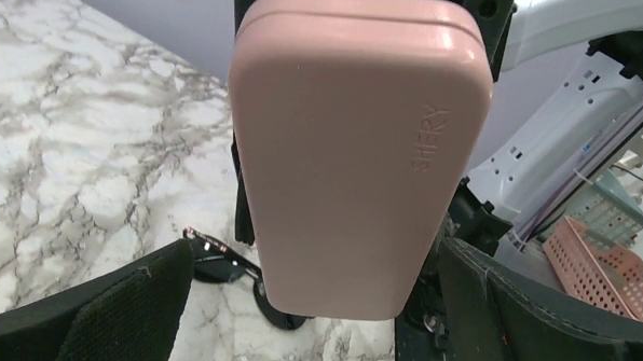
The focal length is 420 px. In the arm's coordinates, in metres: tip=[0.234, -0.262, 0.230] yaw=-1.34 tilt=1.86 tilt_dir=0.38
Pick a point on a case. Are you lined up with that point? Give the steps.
Case: pixel (358, 146)
Going straight down, the gripper lands at: (314, 247)
Offset right in the picture ≈ -0.008 m, after correcting for the viewing angle (in raw pixels, the point is right of the landing spot)
Offset up in the picture ≈ -0.009 m, after correcting for the viewing angle (in raw pixels, the point is above the landing spot)
Picture right, in the arm's axes = (cos(yaw), sin(yaw)) = (cos(-1.34), sin(-1.34)) = (0.229, -0.973)
Picture up, in the arm's axes = (-sin(yaw), cos(yaw)) = (0.973, 0.229)
Move = offset right × picture right + offset up × picture up = -0.008 × (0.229, -0.973) + (-0.009) × (0.973, 0.229) = (-0.011, 0.006) m
Goal = tip + move = (0.234, -0.262) + (-0.011, 0.006) = (0.223, -0.256) m
Length of the move = √((-0.011)² + 0.006²) = 0.013 m
Lined up (within 0.02 m)? 0.013 < 0.02, so yes
